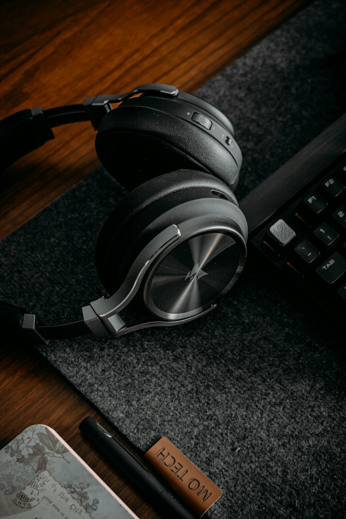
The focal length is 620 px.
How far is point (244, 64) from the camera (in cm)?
51.4
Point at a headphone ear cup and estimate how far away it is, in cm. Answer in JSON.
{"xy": [144, 214], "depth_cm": 37.3}
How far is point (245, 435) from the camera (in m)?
0.405
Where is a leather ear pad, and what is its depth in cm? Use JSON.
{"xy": [157, 146], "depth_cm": 40.0}
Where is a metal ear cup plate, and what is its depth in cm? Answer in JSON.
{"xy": [194, 274], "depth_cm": 39.6}
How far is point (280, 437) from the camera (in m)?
0.405
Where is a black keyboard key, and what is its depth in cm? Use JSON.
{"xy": [304, 255], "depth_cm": 42.2}
